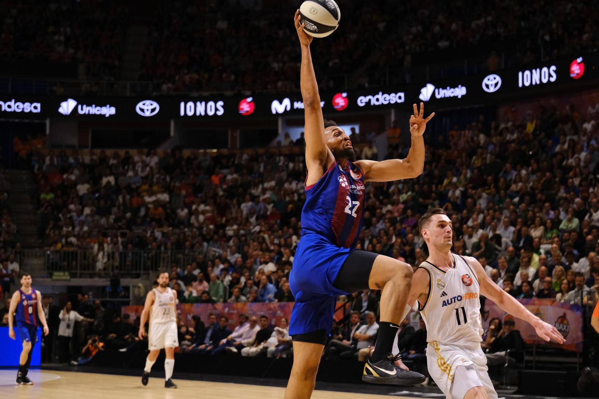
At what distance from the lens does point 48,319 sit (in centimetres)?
2189

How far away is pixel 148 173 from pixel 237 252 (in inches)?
274

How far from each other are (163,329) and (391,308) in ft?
34.1

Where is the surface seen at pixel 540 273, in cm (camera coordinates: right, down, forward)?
(414, 127, 1405)

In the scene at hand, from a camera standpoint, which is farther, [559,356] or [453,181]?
[453,181]

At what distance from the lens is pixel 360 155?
26.4 metres

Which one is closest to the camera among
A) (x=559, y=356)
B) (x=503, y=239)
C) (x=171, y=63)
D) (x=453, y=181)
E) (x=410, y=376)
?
(x=410, y=376)

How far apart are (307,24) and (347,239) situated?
145 centimetres

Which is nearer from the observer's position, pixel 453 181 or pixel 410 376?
pixel 410 376

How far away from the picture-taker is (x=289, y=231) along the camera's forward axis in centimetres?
2192

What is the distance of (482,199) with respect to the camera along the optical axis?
19.5 metres

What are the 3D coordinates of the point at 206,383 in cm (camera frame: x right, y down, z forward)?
(-174, 346, 1546)

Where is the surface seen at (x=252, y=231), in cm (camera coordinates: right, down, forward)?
(-137, 93, 2391)

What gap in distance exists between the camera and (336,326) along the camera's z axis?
15.7m

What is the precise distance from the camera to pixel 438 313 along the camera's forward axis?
5999 millimetres

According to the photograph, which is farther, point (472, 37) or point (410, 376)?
point (472, 37)

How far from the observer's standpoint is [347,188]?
5.35m

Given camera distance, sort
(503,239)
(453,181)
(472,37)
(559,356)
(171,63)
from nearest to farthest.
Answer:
(559,356) → (503,239) → (453,181) → (472,37) → (171,63)

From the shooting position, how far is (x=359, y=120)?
97.9 feet

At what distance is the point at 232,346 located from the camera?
17.3m

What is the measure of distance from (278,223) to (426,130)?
26.3ft

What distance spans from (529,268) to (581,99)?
10.4 meters

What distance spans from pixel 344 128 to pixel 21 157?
39.2 ft
